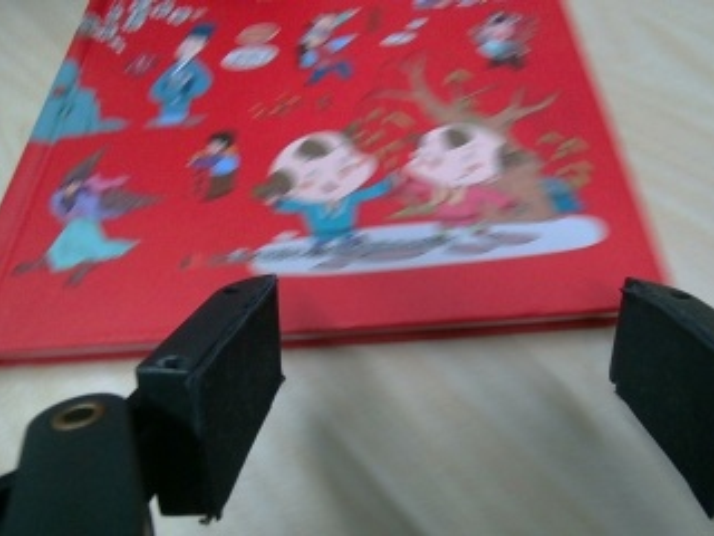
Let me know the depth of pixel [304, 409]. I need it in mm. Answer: 135
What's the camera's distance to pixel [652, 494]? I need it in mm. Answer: 111
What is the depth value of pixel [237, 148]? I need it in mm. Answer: 158
